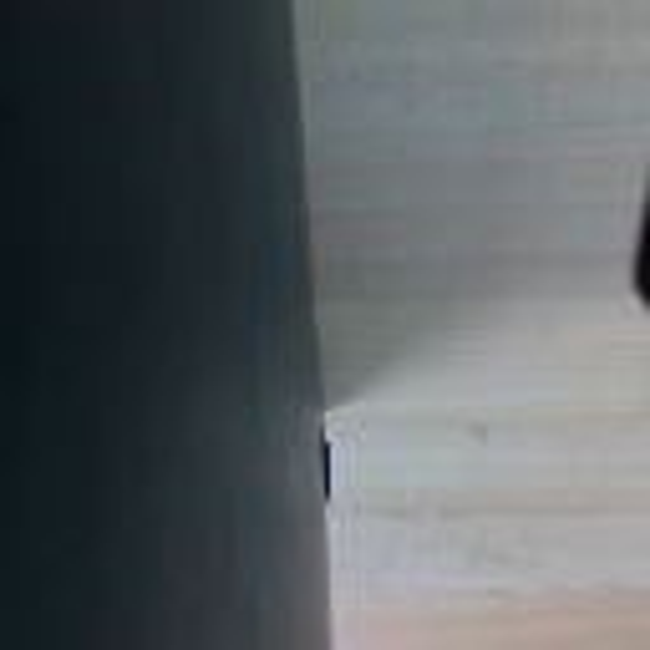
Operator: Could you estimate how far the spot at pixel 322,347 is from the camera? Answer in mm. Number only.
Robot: 200
